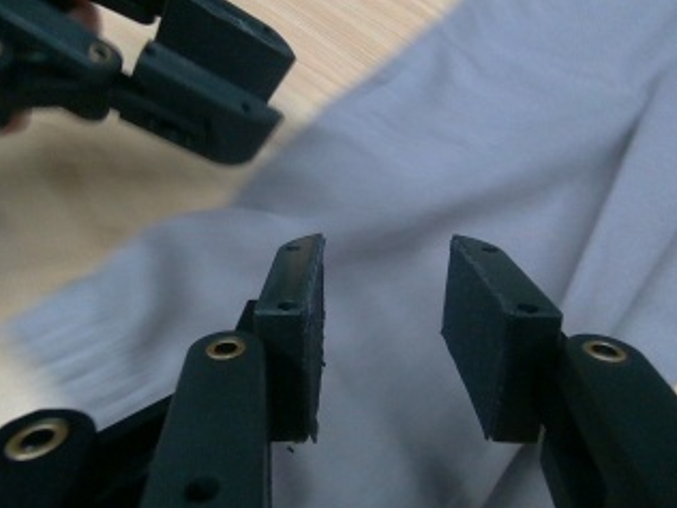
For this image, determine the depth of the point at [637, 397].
5.6 centimetres

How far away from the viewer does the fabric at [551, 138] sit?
20.4 centimetres

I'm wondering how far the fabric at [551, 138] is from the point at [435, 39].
8.7 centimetres

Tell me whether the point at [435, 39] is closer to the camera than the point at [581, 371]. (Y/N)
N

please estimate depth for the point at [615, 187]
18.9 centimetres

